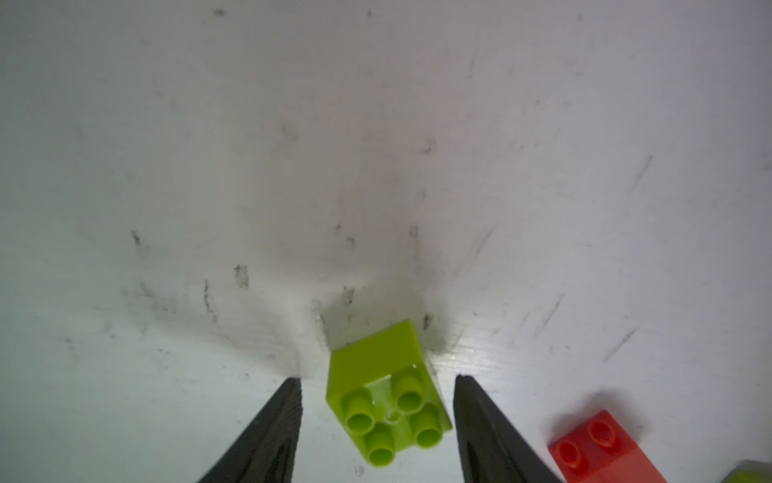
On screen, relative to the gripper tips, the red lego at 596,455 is lower.
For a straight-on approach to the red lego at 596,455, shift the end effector 93 mm to the right and 42 mm down.
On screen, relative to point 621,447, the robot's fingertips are higher.
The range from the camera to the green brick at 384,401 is 84 mm.
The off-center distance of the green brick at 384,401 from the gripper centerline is 2 mm to the right.
